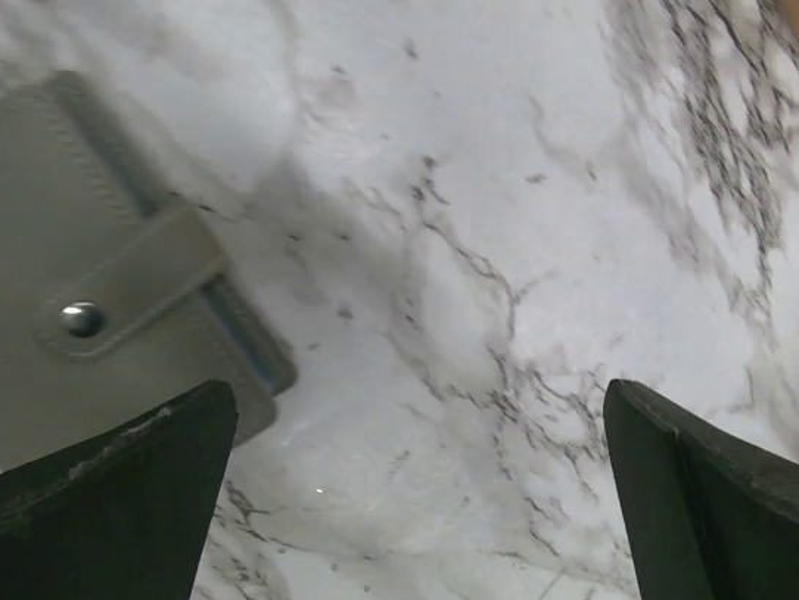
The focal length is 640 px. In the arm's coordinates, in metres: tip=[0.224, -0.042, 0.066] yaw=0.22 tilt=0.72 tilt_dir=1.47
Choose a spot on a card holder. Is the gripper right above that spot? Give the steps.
Card holder: at (22, 266)
Where the gripper would land: (378, 338)
Gap right in the picture ≈ -0.091 m
Gap up in the picture ≈ 0.030 m
Picture right, in the arm's axes = (cos(yaw), sin(yaw)) = (cos(0.22), sin(0.22)) = (0.976, 0.218)
Picture up, in the arm's axes = (-sin(yaw), cos(yaw)) = (-0.218, 0.976)
Move = gap right × picture right + gap up × picture up = -0.091 × (0.976, 0.218) + 0.030 × (-0.218, 0.976) = (-0.095, 0.009) m
Target = tip + move = (0.224, -0.042) + (-0.095, 0.009) = (0.129, -0.033) m
Distance to move = √((-0.095)² + 0.009²) = 0.095 m
Lined up (within 0.02 m)? 0.095 ≥ 0.02, so no
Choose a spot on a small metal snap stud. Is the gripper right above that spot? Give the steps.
Small metal snap stud: at (80, 314)
Where the gripper would land: (378, 338)
Gap right in the picture ≈ -0.079 m
Gap up in the picture ≈ 0.017 m
Picture right, in the arm's axes = (cos(yaw), sin(yaw)) = (cos(0.22), sin(0.22)) = (0.976, 0.218)
Picture up, in the arm's axes = (-sin(yaw), cos(yaw)) = (-0.218, 0.976)
Move = gap right × picture right + gap up × picture up = -0.079 × (0.976, 0.218) + 0.017 × (-0.218, 0.976) = (-0.081, -0.001) m
Target = tip + move = (0.224, -0.042) + (-0.081, -0.001) = (0.143, -0.043) m
Distance to move = √((-0.081)² + (-0.001)²) = 0.081 m
Lined up (within 0.02 m)? 0.081 ≥ 0.02, so no
